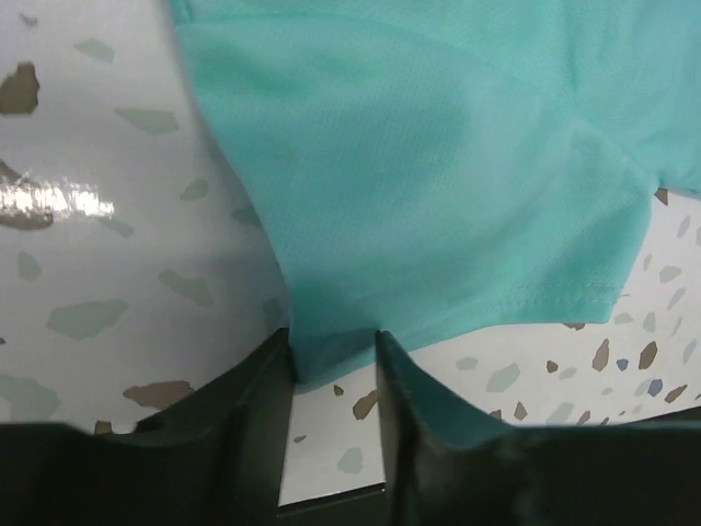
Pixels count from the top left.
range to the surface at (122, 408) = 13.8 cm
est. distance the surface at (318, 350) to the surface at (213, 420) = 7.4 cm
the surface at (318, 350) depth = 14.7 cm
